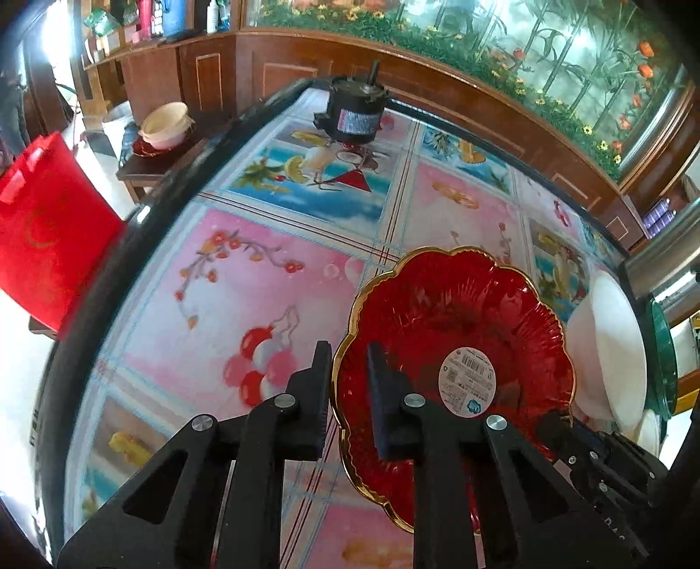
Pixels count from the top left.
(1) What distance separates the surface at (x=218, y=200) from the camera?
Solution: About 18.5 cm
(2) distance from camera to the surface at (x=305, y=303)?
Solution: About 16.1 cm
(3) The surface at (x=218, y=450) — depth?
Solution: About 6.1 cm
